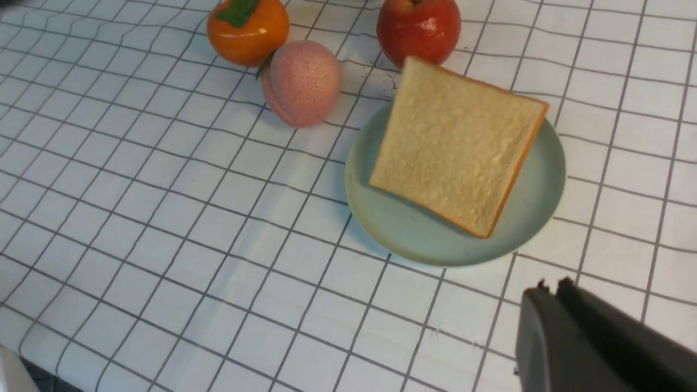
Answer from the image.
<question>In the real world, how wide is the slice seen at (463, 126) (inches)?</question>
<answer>4.6 in</answer>
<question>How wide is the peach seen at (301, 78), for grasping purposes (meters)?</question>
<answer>0.070 m</answer>
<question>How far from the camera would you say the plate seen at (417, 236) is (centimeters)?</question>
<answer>41.7 cm</answer>
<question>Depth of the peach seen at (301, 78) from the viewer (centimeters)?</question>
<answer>44.6 cm</answer>
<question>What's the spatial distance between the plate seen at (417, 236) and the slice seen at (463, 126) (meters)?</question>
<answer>0.100 m</answer>
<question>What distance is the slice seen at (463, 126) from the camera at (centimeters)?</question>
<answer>41.1 cm</answer>
